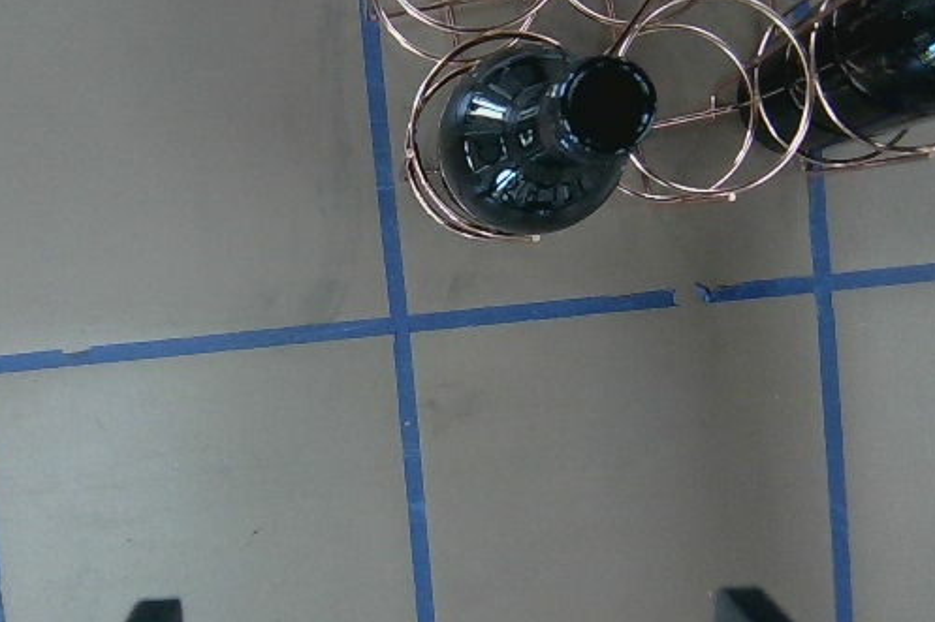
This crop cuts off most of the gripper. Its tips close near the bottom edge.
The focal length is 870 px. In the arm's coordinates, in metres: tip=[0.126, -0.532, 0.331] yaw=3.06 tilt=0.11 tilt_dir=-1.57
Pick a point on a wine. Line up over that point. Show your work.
Wine: at (516, 162)
Where the gripper would land: (408, 404)
Offset right in the picture ≈ 0.035 m
Offset up in the picture ≈ 0.105 m
Picture right, in the arm's axes = (cos(yaw), sin(yaw)) = (cos(3.06), sin(3.06)) = (-0.997, 0.082)
Picture up, in the arm's axes = (-sin(yaw), cos(yaw)) = (-0.082, -0.997)
Move = offset right × picture right + offset up × picture up = 0.035 × (-0.997, 0.082) + 0.105 × (-0.082, -0.997) = (-0.044, -0.102) m
Goal = tip + move = (0.126, -0.532) + (-0.044, -0.102) = (0.082, -0.634) m
Length of the move = √((-0.044)² + (-0.102)²) = 0.111 m
Already lined up (within 0.02 m)? 0.111 ≥ 0.02, so no
